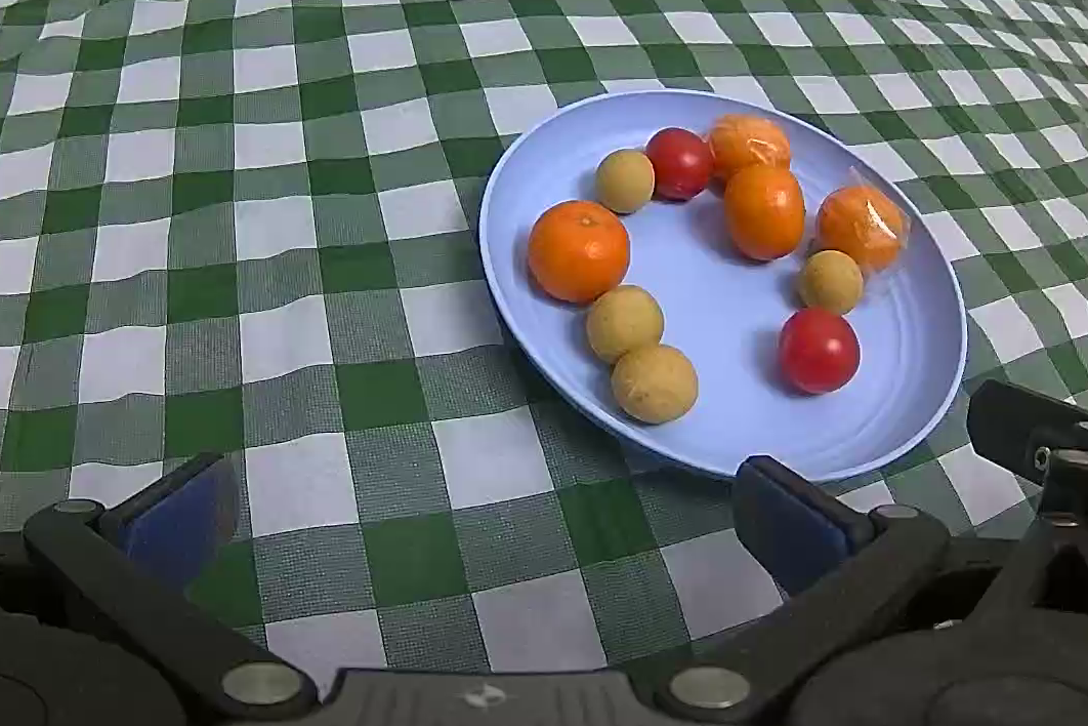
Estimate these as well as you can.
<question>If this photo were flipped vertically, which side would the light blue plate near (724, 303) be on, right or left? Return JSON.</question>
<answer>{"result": "right"}</answer>
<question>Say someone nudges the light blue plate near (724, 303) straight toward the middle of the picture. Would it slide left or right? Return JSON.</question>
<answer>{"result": "left"}</answer>
